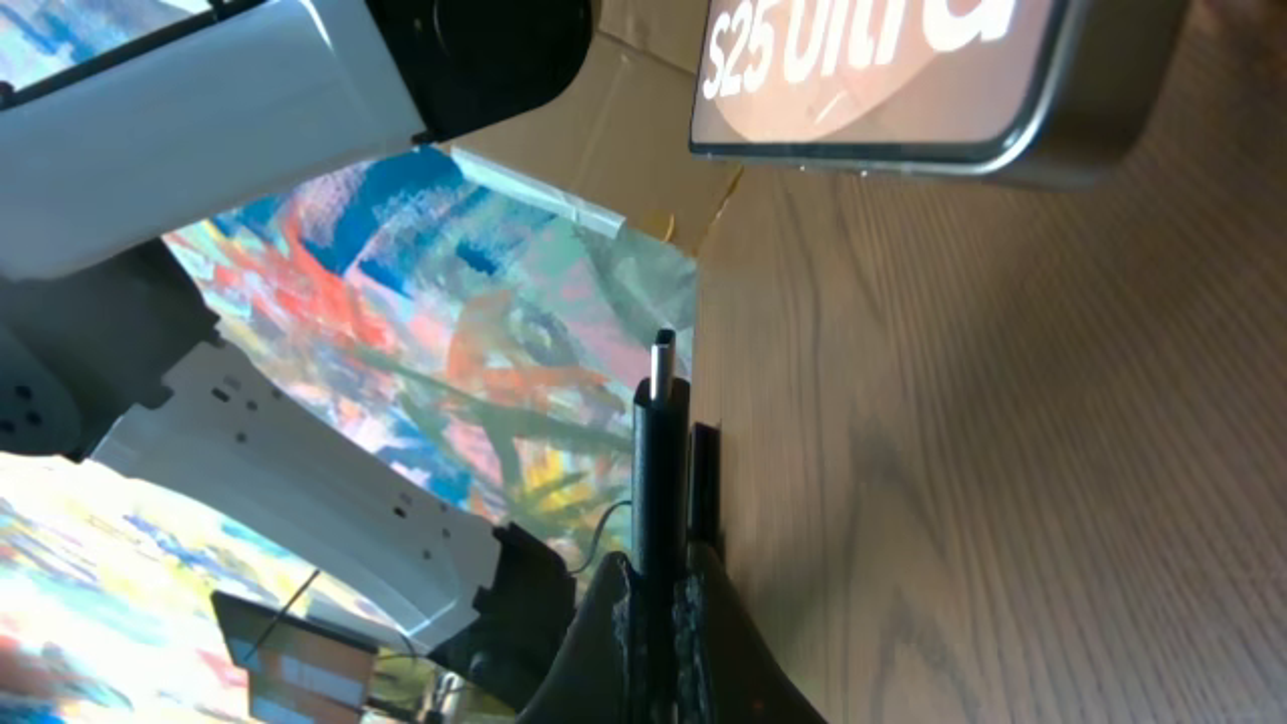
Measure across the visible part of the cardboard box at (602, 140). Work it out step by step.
True size: about 19.1 cm
Edge pixels: (578, 196), (641, 52)
Size in pixels = sqrt((641 - 578)^2 + (196 - 52)^2) = 157 px
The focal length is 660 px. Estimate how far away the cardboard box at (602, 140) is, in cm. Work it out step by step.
Distance = focal length * true size / size in pixels = 660 * 19.1 / 157 = 80.3 cm
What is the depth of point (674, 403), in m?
0.09
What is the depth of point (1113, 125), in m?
0.04
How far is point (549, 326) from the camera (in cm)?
99.5
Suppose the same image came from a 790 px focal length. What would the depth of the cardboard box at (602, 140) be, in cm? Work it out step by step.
Distance = focal length * true size / size in pixels = 790 * 19.1 / 157 = 96.1 cm
